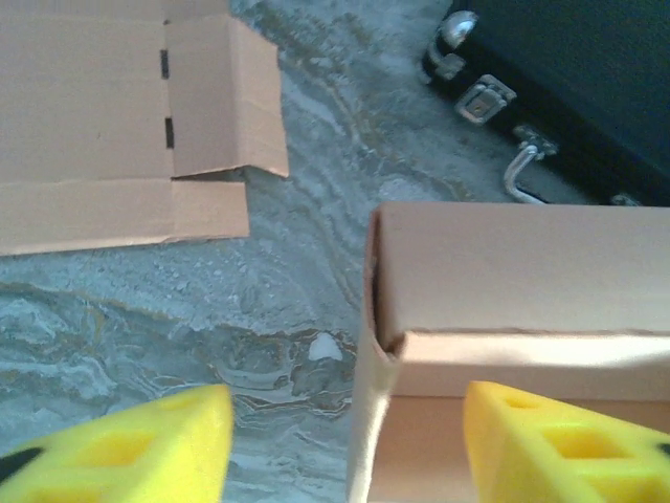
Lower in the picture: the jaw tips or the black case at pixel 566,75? The jaw tips
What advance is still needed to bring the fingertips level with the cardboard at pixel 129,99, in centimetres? 18.8
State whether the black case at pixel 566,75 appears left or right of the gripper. right
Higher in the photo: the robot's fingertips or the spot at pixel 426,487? The robot's fingertips
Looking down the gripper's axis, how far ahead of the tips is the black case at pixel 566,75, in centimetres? 22.6
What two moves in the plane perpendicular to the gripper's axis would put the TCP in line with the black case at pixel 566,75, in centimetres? right: 14.6 and up: 6.1
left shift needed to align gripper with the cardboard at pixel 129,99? Yes
